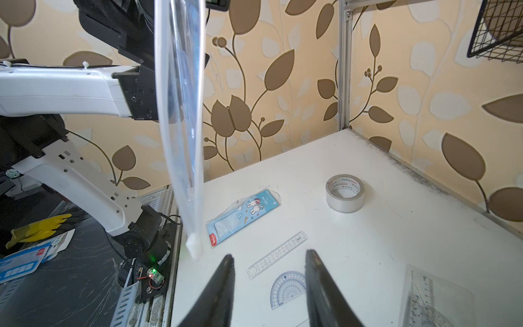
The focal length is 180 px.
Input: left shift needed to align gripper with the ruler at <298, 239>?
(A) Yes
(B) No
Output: (B) No
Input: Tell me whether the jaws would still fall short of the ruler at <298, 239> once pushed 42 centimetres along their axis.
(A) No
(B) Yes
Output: (A) No
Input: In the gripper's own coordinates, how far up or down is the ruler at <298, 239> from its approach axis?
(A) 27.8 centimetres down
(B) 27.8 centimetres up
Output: (A) 27.8 centimetres down
